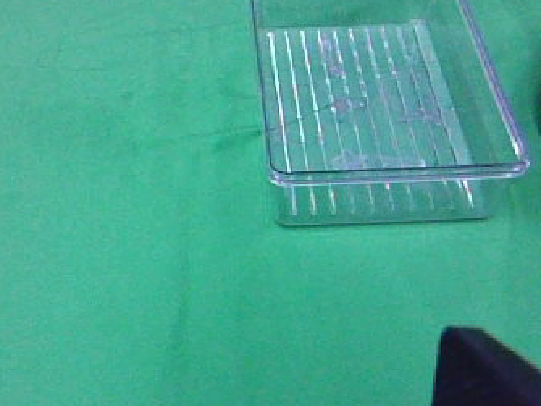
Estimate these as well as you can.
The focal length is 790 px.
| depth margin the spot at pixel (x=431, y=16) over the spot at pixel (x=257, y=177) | 79 mm |
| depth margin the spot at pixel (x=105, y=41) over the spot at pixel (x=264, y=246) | 103 mm |
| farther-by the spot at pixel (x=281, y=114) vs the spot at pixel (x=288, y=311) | 84 mm |
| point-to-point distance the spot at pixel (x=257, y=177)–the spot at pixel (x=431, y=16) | 179 mm |
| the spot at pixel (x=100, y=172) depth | 468 mm |
